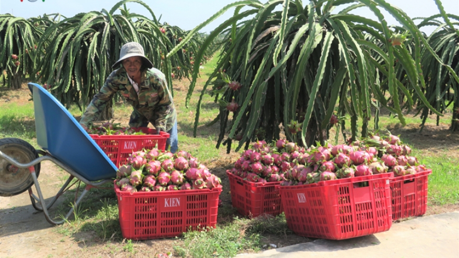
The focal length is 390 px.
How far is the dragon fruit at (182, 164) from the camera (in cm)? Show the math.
Edge pixels: (174, 163), (188, 163)
Physical size ≈ 11.1 cm
Apparent size = 188 − 174 = 14 px
Depth = focal length × physical size / apparent size = 390 × 11.1 / 14 = 309.2 cm
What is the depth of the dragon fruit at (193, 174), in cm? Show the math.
Edge pixels: (185, 173), (201, 173)
Physical size ≈ 11.8 cm
Apparent size = 201 − 185 = 16 px
Depth = focal length × physical size / apparent size = 390 × 11.8 / 16 = 287.6 cm
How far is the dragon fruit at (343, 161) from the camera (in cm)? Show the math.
Edge pixels: (333, 160), (350, 160)
Physical size ≈ 11.7 cm
Apparent size = 350 − 333 = 17 px
Depth = focal length × physical size / apparent size = 390 × 11.7 / 17 = 268.4 cm
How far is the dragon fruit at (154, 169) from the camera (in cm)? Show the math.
Edge pixels: (145, 168), (161, 168)
Physical size ≈ 11.7 cm
Apparent size = 161 − 145 = 16 px
Depth = focal length × physical size / apparent size = 390 × 11.7 / 16 = 285.2 cm
